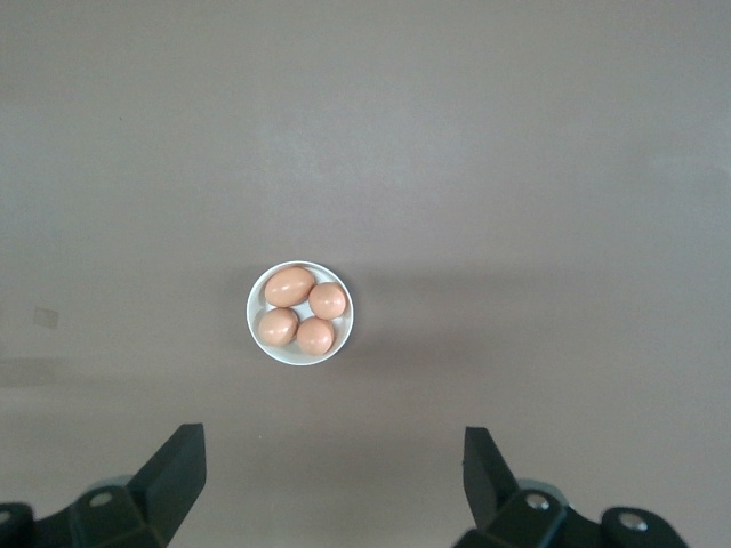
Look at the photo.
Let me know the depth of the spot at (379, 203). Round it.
0.52 m
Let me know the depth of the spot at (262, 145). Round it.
0.51 m
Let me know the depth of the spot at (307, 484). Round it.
0.57 m
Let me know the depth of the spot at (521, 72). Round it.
0.49 m
